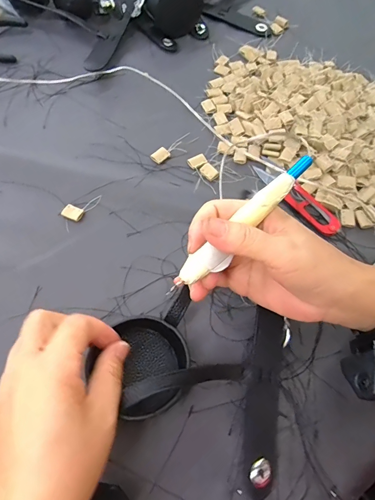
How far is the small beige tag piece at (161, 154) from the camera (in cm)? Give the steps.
Edge pixels: (153, 161), (168, 150)
Real span ≈ 2.2 cm
Span in the image = √((168 - 153)² + (161 - 150)²) = 19 px
Focal length ≈ 340 px
Depth = focal length · real span / span in the image = 340 · 2.2 / 19 = 39.4 cm
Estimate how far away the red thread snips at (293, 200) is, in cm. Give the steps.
Edge pixels: (257, 168), (334, 235)
Real span ≈ 11.1 cm
Span in the image = √((334 - 257)² + (235 - 168)²) = 102 px
Depth = focal length · real span / span in the image = 340 · 11.1 / 102 = 37.0 cm
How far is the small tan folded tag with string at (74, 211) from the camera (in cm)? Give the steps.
Edge pixels: (62, 209), (82, 217)
Real span ≈ 2.3 cm
Span in the image = √((82 - 62)² + (217 - 209)²) = 22 px
Depth = focal length · real span / span in the image = 340 · 2.3 / 22 = 35.5 cm
